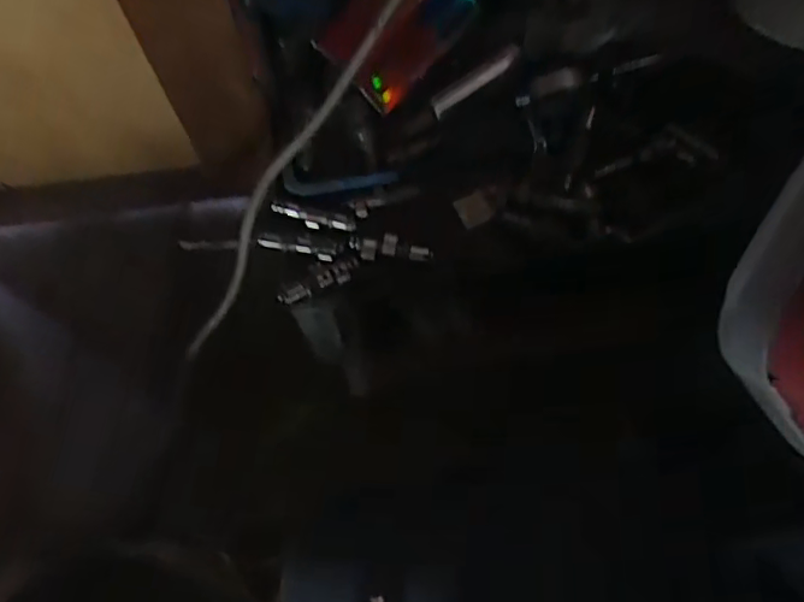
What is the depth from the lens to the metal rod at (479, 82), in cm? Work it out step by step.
Edge pixels: (433, 110), (519, 49)
True size parallel to the image plane ≈ 9.4 cm
Apparent size = √((519 - 433)² + (110 - 49)²) = 105 px
Focal length ≈ 700 px
Distance from the camera = focal length × true size / apparent size = 700 × 9.4 / 105 = 62.7 cm
